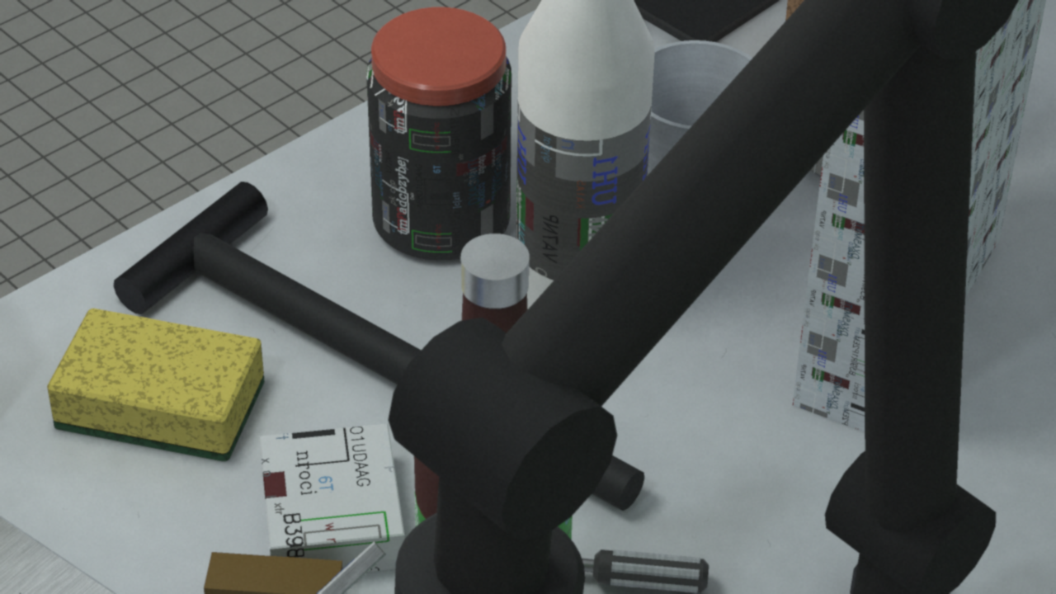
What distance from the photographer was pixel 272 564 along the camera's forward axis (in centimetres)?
130.7

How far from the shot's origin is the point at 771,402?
1.44m

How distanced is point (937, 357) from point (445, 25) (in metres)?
0.51

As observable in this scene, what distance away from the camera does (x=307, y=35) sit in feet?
9.25

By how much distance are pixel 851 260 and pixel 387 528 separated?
290 millimetres

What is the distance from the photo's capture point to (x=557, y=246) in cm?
142.9

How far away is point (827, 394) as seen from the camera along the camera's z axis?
4.633ft

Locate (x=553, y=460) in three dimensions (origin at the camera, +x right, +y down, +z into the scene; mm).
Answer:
(9, 56, 844)

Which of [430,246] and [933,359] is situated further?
[430,246]

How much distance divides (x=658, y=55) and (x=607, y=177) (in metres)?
0.17

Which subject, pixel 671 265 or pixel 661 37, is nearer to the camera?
pixel 671 265

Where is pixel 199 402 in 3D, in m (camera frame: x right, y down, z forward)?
(-0.184, 0.059, 1.380)

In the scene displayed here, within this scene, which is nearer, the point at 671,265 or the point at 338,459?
the point at 671,265

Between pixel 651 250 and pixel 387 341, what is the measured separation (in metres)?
0.59

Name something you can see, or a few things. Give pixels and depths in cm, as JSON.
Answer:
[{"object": "box", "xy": [332, 494], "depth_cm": 134.0}, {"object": "jar", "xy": [439, 131], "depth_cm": 144.0}]

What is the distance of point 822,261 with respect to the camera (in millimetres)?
1349

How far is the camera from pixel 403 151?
4.781ft

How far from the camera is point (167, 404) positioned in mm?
1378
